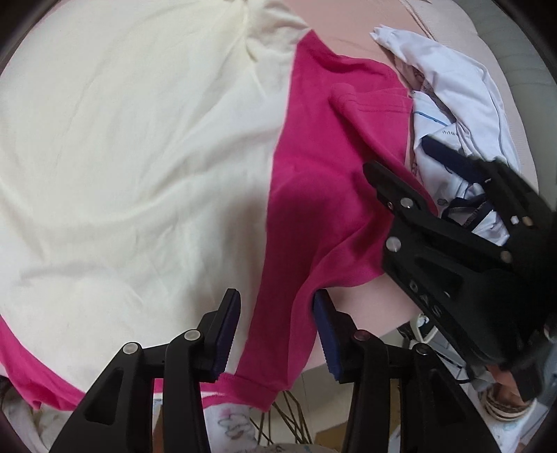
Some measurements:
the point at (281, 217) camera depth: 13.5 cm
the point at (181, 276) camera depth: 12.3 cm
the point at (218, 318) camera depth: 9.1 cm
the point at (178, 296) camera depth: 12.4 cm
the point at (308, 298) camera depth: 12.0 cm
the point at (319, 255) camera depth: 14.1 cm
